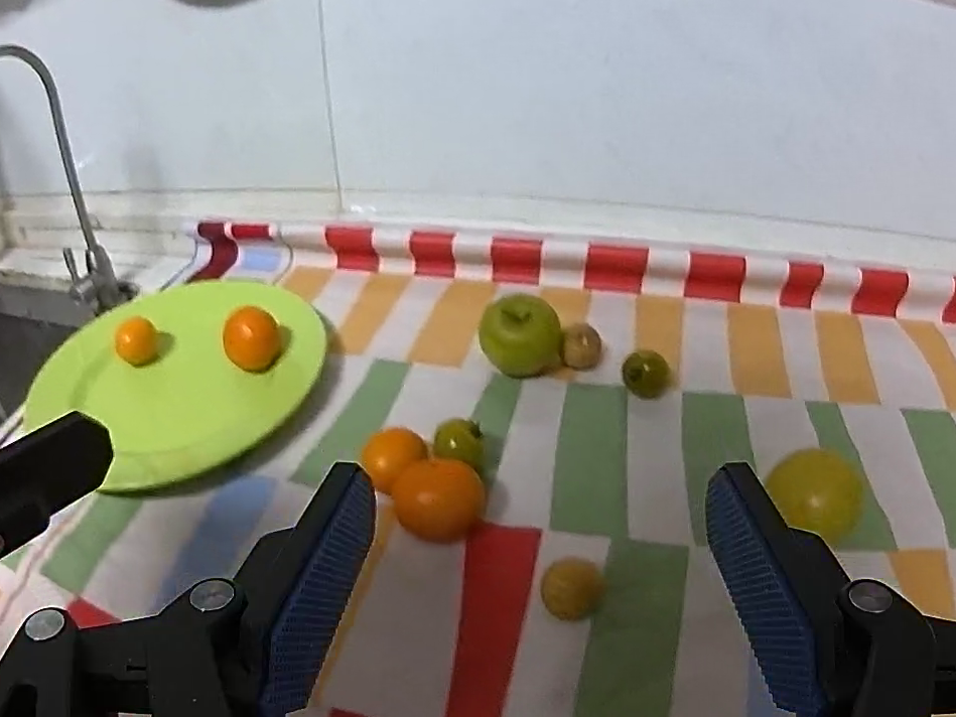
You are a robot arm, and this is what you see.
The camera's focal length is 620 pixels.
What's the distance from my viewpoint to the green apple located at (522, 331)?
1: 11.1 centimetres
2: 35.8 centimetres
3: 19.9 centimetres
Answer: 2
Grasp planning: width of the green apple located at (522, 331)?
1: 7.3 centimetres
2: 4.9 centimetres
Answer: 2
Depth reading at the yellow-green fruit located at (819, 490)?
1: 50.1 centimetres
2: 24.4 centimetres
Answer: 2
